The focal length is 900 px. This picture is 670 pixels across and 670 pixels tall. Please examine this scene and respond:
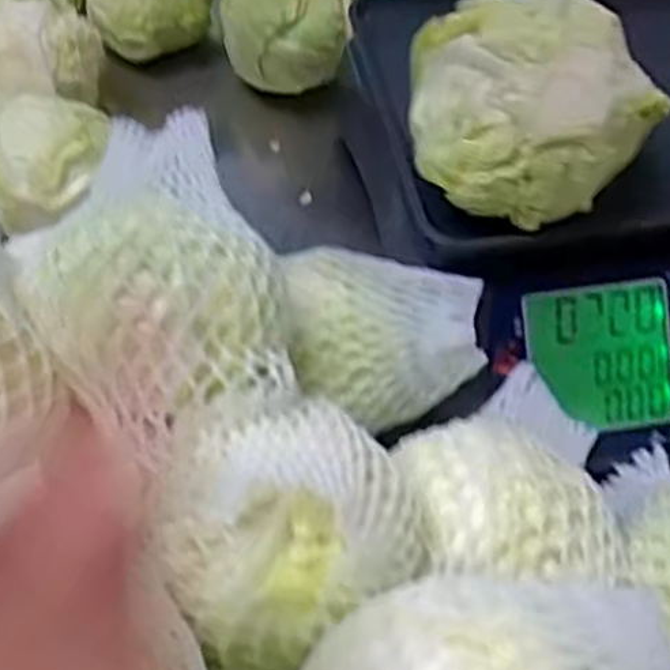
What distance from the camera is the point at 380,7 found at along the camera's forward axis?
59.8cm

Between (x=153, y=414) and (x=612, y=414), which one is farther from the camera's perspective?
(x=612, y=414)

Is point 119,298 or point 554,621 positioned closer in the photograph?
point 554,621

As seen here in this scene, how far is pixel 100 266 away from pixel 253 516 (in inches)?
5.17

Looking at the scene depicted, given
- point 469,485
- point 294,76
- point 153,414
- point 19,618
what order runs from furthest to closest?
point 294,76, point 469,485, point 153,414, point 19,618

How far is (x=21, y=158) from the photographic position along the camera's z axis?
1.841ft

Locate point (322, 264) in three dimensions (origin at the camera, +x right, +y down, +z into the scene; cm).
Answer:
(-0.8, -4.0, 51.3)

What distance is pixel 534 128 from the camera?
17.65 inches

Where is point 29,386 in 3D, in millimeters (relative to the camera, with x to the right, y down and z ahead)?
(-136, 23, 390)

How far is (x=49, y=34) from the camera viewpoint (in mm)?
619

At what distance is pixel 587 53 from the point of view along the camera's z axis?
0.455 meters

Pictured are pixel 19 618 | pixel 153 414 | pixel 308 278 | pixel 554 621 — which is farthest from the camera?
pixel 308 278

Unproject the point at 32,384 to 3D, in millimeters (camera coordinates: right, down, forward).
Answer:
(-135, 22, 392)

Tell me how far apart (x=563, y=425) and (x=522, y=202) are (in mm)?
138

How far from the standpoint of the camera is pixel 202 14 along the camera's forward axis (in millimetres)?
723

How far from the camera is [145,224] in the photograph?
40.9 cm

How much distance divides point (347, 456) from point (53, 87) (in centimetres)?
38.5

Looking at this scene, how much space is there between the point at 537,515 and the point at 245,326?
161 millimetres

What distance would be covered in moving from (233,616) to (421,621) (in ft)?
0.261

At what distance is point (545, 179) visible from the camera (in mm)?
462

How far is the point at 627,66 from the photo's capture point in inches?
18.55

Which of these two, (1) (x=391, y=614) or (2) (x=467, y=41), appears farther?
(2) (x=467, y=41)

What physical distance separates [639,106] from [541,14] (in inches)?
2.80
